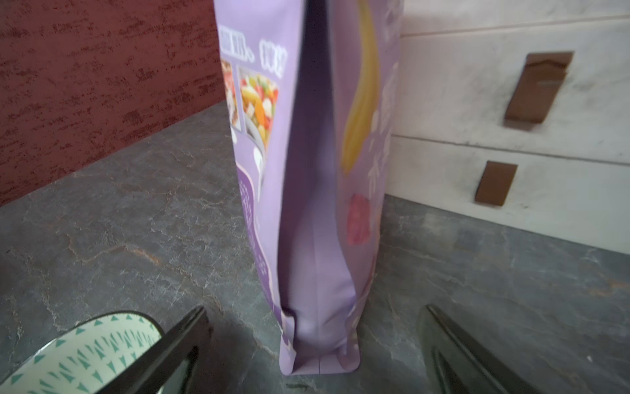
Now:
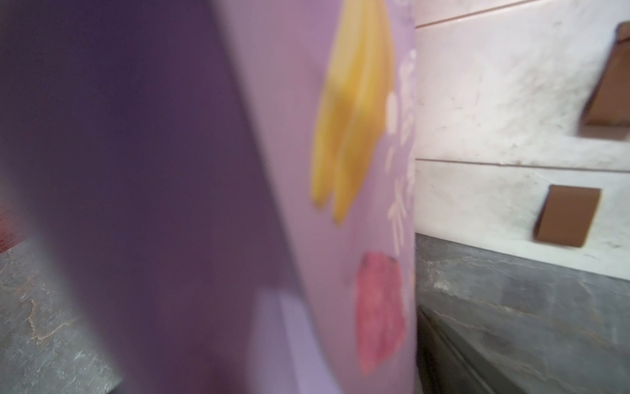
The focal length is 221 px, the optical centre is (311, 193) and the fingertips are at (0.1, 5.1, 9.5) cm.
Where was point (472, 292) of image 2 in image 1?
[428, 236]
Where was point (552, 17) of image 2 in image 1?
[491, 43]
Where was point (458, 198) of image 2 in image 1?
[428, 168]
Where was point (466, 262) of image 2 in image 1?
[428, 218]
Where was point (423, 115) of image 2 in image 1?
[407, 102]
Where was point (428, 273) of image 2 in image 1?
[399, 223]
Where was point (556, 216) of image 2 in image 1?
[488, 183]
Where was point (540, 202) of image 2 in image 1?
[480, 173]
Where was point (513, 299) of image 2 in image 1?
[455, 241]
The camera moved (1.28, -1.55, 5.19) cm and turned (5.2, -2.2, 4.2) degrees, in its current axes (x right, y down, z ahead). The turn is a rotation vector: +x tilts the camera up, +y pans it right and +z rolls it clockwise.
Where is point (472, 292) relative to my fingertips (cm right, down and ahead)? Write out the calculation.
Match in image 1: (428, 236)
Lens distortion: small
Without the rotation = (428, 236) rotated by (-5.2, 2.2, -4.2) degrees = (445, 249)
Shift in y = 249 - 292 = -43 px
Pixels from centre = 249 - 193 = 56 px
Depth = (focal length · move down - pixels from centre · move ahead) / shift = (221 · (-1.55) - 56 · 5.19) / (-43) = (-342.55 - 290.64) / (-43) = -633.19 / (-43) = 14.7 cm
Right of the camera ≈ 10.7 cm
Down from the camera ≈ 6.2 cm
From the fingertips = (right, down, depth) - fingertips = (10.7, 6.2, 14.7) - (0.1, 5.1, 9.5) = (10.6, 1.1, 5.2) cm
Between the fingers? no
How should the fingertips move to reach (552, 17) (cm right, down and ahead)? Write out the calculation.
Match in image 1: (491, 43)
Lens distortion: small
Without the rotation = (491, 43) rotated by (-5.2, 2.2, -4.2) degrees = (484, 54)
Shift in x = 484 - 552 = -68 px
Pixels from centre = 484 - 311 = 173 px
Depth = (focal length · move right - pixels from centre · move ahead) / shift = (221 · 1.28 - 173 · 5.19) / (-68) = (282.88 - 897.87) / (-68) = -614.99 / (-68) = 9.0 cm
Right of the camera ≈ 9.9 cm
Down from the camera ≈ -6.7 cm
From the fingertips = (right, down, depth) - fingertips = (9.9, -6.7, 9.0) - (0.1, 5.1, 9.5) = (9.8, -11.8, -0.5) cm
Between the fingers? no
